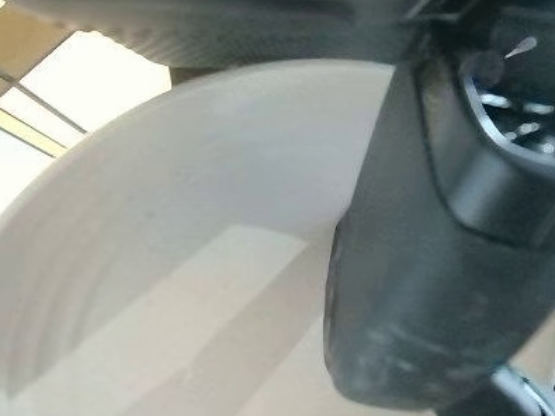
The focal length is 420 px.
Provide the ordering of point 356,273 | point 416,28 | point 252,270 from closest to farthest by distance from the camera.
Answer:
point 416,28 → point 356,273 → point 252,270

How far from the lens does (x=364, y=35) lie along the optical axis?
6.9 centimetres

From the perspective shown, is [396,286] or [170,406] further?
[170,406]

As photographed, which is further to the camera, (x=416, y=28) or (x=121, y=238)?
(x=121, y=238)

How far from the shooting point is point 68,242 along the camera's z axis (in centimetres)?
10.6

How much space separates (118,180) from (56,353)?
5.0cm

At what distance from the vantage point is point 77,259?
4.39 inches

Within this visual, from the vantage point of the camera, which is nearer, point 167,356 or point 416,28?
point 416,28

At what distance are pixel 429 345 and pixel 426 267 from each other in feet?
0.058

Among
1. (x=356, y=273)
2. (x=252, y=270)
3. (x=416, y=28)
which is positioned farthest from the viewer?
(x=252, y=270)

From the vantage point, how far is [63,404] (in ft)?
0.400

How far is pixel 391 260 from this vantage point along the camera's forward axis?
0.072 metres

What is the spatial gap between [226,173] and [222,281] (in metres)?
0.037

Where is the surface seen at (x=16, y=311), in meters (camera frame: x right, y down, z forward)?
(-0.058, 0.023, 0.105)

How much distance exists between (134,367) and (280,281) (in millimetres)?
46

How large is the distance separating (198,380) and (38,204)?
0.072m

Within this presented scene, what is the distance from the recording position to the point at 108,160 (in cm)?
9.2

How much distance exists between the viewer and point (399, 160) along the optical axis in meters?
0.063

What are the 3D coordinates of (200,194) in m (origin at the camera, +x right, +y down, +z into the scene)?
(-0.019, -0.003, 0.109)

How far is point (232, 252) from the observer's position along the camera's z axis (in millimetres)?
123

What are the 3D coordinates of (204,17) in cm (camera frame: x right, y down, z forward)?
(-1.2, -3.0, 6.8)

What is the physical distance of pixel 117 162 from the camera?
0.306 ft

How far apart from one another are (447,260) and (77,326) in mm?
98
